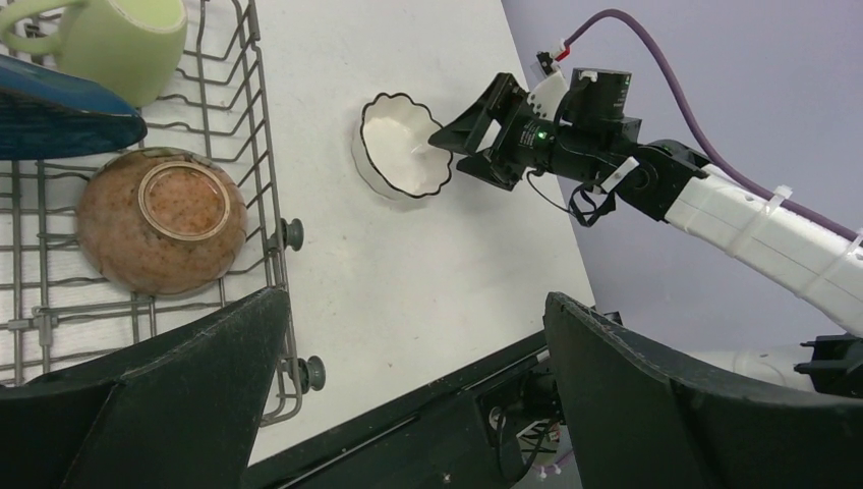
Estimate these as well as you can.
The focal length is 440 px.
### How would the fingertips need to move, in inches along the camera axes x right, y down, z forward, to reach the green mug? Give x, y, z.
(-9.0, -6.7, 6.9)

